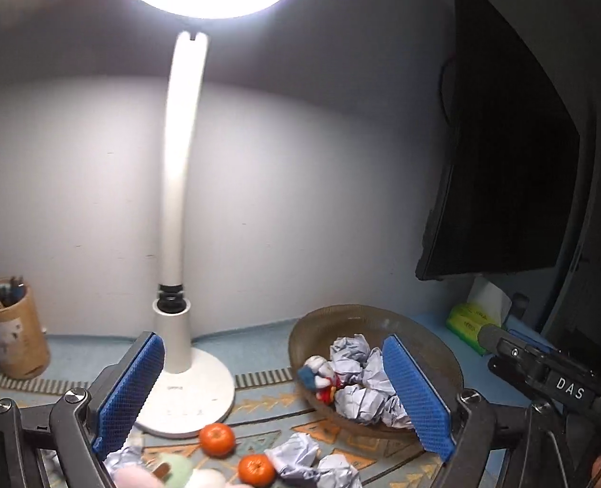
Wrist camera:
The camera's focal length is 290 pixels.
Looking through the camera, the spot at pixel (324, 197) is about 43.2 cm away.
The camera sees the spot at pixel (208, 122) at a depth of 32.6 cm.
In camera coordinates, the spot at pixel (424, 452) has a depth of 29.1 cm.
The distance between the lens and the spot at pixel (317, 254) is 46.5 cm.
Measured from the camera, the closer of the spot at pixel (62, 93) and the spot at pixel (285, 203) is the spot at pixel (62, 93).
